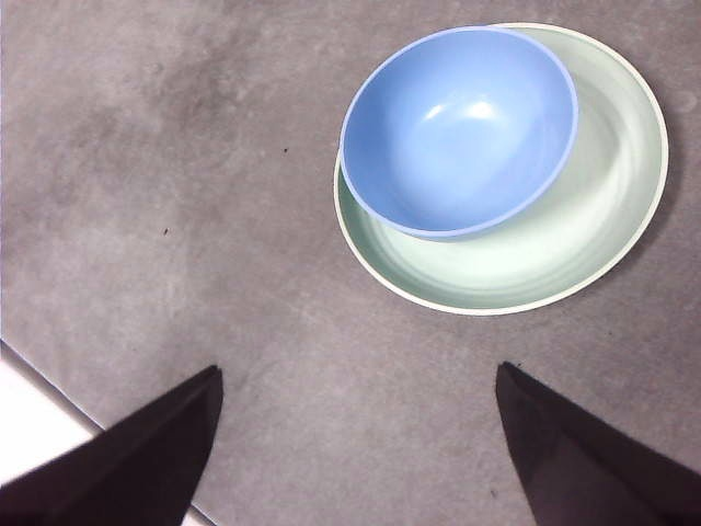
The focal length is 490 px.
The depth at the surface at (495,150) is 337 mm.
From where the picture was taken, the surface at (7,407) is about 408 mm away.
Looking through the camera, the surface at (512,503) is about 267 mm away.
By my estimate, the surface at (159,310) is 389 mm from the camera.
Straight-line distance, the surface at (87,225) to the surface at (221,212): 143 mm.
For the surface at (87,225) versus the surface at (388,240), the deeper object is the surface at (87,225).
In this image, the depth of the surface at (221,212) is roughly 398 mm.
From the surface at (159,310) to the surface at (495,150) it is 279 mm.
